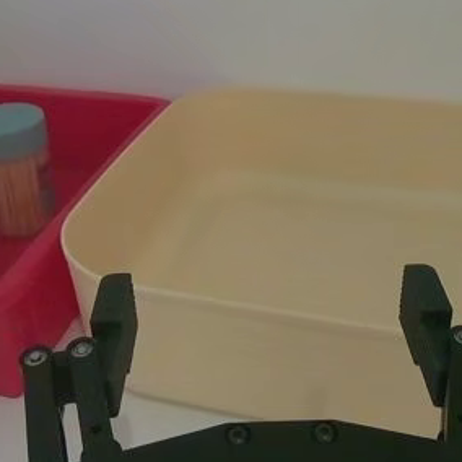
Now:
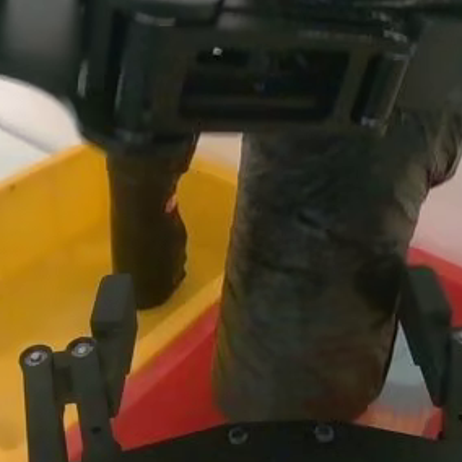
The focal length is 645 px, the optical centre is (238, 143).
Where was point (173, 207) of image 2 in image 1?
out of view
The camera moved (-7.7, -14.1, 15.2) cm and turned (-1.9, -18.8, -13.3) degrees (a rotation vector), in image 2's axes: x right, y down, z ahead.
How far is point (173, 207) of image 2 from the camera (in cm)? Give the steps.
In image 1: out of view, so can't triangulate
Depth by eye ~ 39.8 cm
